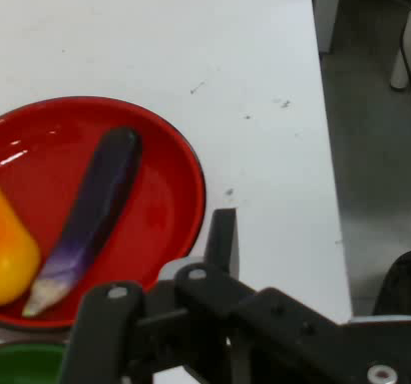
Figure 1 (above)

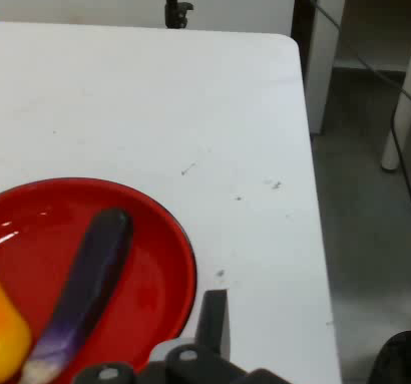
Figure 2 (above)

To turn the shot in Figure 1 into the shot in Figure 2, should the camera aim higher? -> yes
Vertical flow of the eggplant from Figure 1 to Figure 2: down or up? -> down
